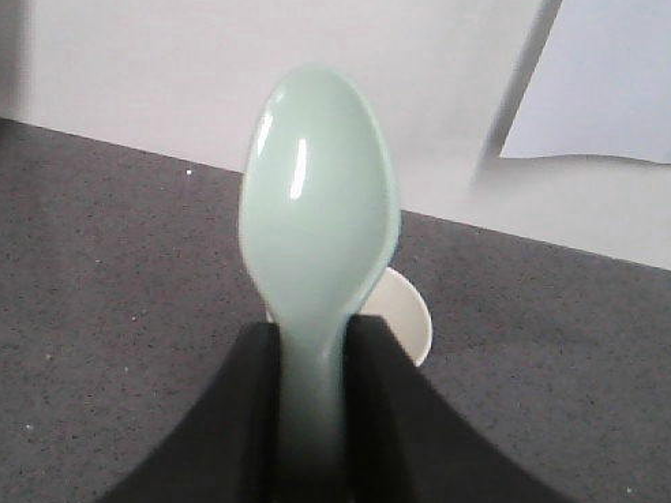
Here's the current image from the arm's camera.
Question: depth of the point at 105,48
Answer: 60.0 centimetres

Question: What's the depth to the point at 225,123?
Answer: 64.0 centimetres

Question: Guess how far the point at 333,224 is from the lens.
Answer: 12.1 centimetres

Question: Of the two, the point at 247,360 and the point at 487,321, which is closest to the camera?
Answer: the point at 247,360

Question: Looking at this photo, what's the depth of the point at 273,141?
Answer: 12.6 centimetres

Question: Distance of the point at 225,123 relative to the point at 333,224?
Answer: 54.3 centimetres

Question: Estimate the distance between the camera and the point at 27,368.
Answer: 45.3 centimetres

